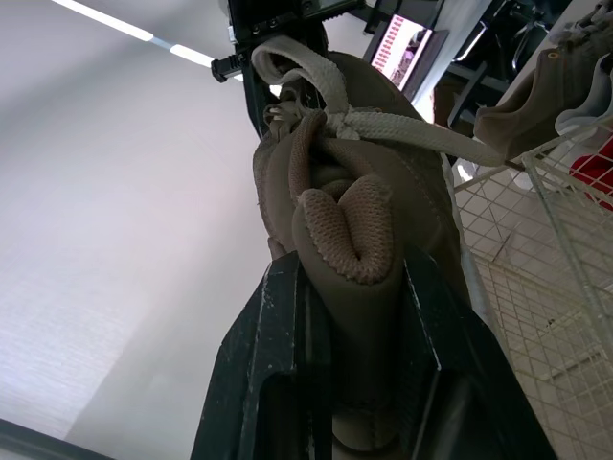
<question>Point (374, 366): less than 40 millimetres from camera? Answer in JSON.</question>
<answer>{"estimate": false}</answer>
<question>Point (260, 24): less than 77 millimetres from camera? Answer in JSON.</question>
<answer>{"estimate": false}</answer>
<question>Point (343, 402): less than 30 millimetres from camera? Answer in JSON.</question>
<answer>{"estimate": false}</answer>
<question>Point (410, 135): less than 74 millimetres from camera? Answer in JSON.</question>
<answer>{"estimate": false}</answer>
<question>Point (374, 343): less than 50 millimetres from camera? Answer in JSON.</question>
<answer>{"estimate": false}</answer>
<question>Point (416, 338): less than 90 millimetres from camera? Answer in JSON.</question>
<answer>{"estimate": true}</answer>
